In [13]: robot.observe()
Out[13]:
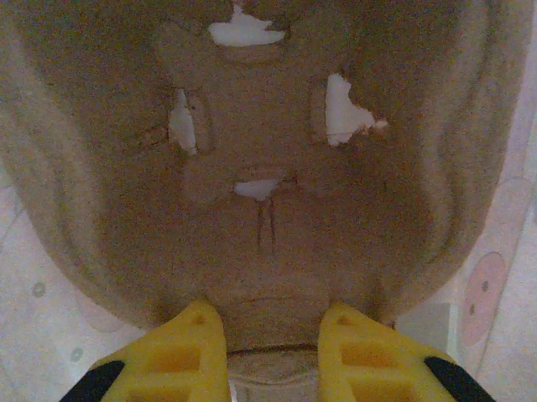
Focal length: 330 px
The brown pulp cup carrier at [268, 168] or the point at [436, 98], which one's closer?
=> The point at [436, 98]
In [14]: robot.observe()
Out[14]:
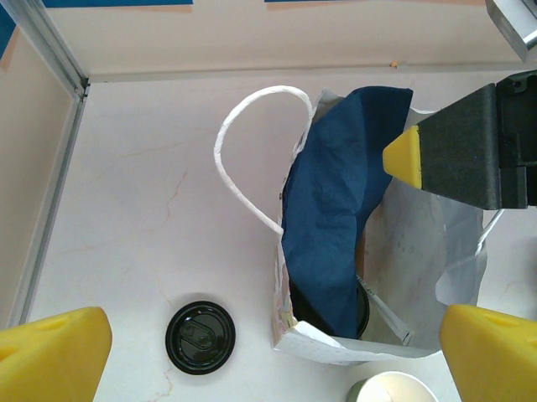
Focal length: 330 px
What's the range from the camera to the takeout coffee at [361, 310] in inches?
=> 13.7 inches
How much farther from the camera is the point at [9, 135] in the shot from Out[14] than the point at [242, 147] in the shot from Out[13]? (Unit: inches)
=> 15.5 inches
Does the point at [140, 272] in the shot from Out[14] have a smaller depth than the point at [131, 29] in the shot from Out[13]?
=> No
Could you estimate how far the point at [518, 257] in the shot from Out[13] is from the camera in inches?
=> 4.8 inches
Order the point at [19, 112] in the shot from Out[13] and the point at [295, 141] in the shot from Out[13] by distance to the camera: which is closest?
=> The point at [19, 112] in the shot from Out[13]
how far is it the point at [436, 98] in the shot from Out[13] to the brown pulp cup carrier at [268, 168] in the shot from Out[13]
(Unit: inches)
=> 2.3 inches
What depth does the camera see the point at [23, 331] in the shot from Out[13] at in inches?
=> 5.7 inches
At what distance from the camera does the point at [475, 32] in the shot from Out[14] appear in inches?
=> 25.5 inches
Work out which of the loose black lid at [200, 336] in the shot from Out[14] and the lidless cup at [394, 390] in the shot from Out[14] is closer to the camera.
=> The lidless cup
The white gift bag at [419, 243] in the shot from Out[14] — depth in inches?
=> 12.2 inches
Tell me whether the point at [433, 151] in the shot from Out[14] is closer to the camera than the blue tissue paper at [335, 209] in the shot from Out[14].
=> Yes
